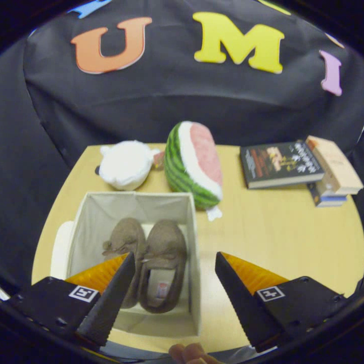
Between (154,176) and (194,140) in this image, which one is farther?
(154,176)

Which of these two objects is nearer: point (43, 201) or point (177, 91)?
point (177, 91)

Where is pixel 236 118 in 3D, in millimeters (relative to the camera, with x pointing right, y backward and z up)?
(229, -620, 311)

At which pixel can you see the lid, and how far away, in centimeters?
[61,250], 32.0 centimeters

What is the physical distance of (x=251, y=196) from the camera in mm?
450

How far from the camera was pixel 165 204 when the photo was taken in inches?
11.22

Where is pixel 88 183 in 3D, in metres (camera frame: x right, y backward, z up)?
(-0.327, -0.503, -0.004)

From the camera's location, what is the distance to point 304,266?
268 mm

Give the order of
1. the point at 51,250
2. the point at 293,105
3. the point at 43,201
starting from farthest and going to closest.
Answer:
the point at 43,201 → the point at 293,105 → the point at 51,250

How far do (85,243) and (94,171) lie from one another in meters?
0.39

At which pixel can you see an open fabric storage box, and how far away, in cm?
(136,207), 29.8 cm

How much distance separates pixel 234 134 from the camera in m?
0.68

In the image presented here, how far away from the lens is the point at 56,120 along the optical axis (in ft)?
1.91

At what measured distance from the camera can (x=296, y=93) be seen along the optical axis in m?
0.47

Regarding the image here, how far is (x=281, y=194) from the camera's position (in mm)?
450

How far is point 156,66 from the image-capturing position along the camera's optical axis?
45.0cm

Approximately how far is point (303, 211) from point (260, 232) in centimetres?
18.7

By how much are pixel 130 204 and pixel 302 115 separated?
2.735 ft

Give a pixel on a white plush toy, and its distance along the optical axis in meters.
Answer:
(126, 164), 0.415 meters

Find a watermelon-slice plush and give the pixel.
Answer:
[194, 164]

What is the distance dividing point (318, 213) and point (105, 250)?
0.62 metres

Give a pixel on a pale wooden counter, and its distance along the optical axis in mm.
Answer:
(277,238), 348 mm
